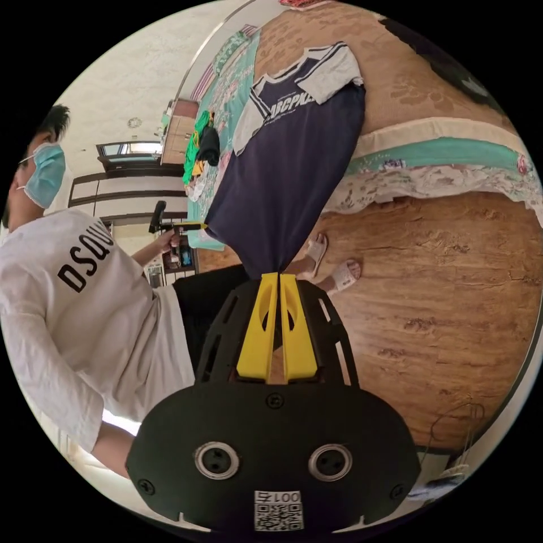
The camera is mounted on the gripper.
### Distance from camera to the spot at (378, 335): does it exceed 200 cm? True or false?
False

